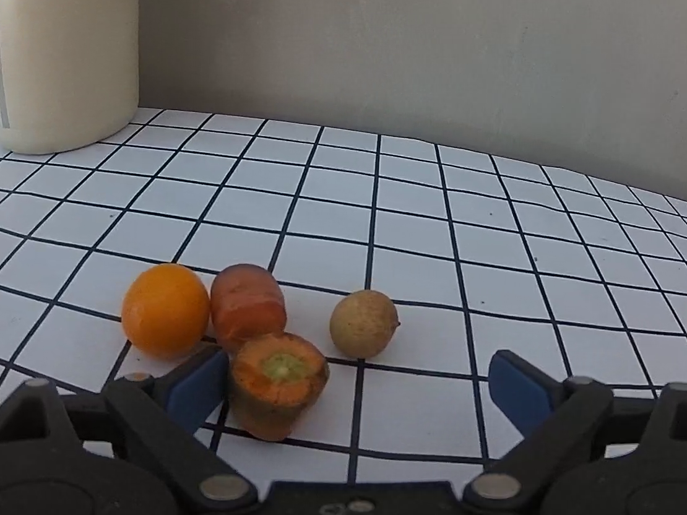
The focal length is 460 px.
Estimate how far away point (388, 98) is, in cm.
38.4
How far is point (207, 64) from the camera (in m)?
0.374
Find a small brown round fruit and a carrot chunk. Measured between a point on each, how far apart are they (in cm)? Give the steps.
Small brown round fruit: pixel (362, 323), depth ≈ 17.1 cm
Carrot chunk: pixel (248, 304), depth ≈ 16.3 cm
Offset across the image ≈ 4.2 cm
Depth offset = 17.1 - 16.3 = 0.8 cm
Total distance = √(offset across the image² + depth offset²) = √(4.2² + 0.8²) = 4.3 cm
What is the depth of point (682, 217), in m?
0.355
